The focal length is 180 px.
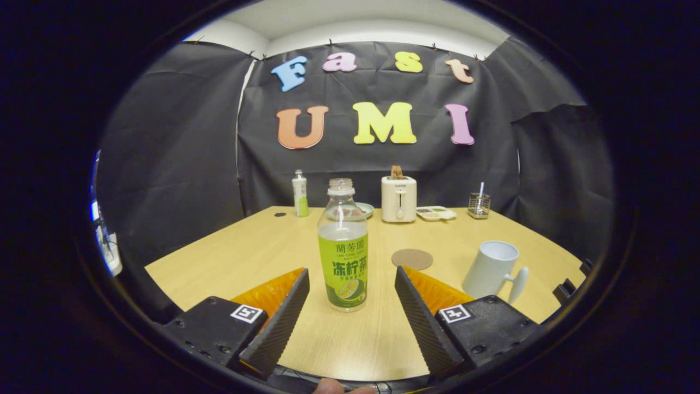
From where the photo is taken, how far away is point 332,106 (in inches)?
33.43

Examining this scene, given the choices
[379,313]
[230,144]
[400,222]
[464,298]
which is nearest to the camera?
[464,298]

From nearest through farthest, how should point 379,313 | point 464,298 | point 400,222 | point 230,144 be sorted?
point 464,298 < point 379,313 < point 400,222 < point 230,144

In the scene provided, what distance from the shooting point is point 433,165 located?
85.2 centimetres

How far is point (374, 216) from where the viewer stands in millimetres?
693

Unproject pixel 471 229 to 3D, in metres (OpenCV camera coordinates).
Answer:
(0.387, 0.109, 0.484)

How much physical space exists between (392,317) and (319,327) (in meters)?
0.10

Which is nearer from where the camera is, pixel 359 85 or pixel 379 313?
pixel 379 313

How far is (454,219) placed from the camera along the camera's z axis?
23.38 inches

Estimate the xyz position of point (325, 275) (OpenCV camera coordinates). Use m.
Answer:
(-0.037, 0.107, 0.199)

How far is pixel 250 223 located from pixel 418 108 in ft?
3.46

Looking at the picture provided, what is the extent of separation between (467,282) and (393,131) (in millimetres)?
858

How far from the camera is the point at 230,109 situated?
68.4 cm

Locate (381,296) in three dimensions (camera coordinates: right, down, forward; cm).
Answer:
(4.2, 17.6, 24.0)

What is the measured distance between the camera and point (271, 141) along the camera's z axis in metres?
0.86

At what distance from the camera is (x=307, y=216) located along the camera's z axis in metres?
0.70

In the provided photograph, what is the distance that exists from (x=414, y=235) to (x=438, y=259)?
15.0 centimetres

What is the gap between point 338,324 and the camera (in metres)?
0.18

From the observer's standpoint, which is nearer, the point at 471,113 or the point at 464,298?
the point at 464,298

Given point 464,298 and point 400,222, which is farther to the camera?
point 400,222

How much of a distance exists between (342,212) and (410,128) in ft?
2.80

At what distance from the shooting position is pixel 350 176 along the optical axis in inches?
35.34

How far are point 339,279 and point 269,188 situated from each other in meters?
0.89
